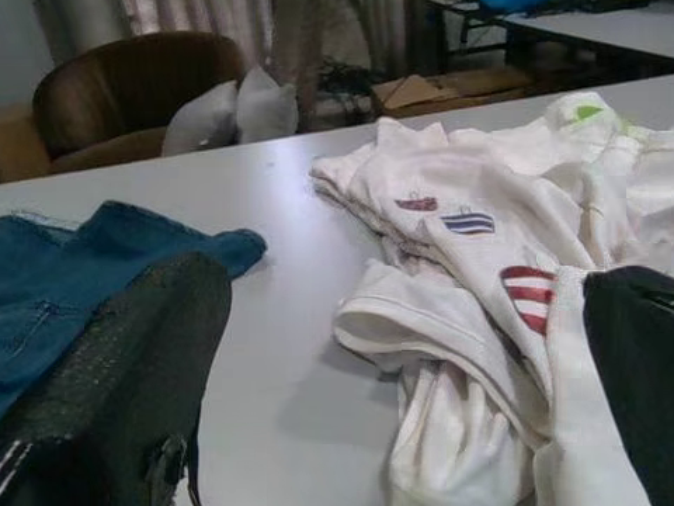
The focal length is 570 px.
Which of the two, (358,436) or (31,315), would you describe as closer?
(358,436)

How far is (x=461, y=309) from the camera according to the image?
10.98 inches

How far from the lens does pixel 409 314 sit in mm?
284

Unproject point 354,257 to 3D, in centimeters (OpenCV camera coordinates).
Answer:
(1.5, 0.4, 44.4)

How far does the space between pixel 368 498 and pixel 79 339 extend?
20.8 centimetres

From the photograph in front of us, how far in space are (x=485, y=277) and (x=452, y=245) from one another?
4.3 cm

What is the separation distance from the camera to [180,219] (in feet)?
1.831

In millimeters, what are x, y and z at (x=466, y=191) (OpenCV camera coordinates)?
(104, -48, 450)

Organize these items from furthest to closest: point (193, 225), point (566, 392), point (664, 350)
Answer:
point (193, 225) → point (566, 392) → point (664, 350)

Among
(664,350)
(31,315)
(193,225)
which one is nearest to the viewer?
(664,350)

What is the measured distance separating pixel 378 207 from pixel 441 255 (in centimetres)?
13.8

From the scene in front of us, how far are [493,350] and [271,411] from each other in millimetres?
123

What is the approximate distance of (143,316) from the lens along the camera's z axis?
7.5 cm

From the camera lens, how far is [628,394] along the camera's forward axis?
0.085m

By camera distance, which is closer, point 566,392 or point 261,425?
point 566,392

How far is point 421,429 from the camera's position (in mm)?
254

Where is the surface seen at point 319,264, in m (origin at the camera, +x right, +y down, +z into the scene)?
(-0.012, 0.009, 0.443)

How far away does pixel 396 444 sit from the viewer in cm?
25.4

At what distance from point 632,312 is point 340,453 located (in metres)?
0.216

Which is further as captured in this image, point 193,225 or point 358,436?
point 193,225

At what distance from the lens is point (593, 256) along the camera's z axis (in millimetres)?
288

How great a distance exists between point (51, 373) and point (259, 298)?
34.5cm

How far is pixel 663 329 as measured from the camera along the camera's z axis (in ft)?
0.244
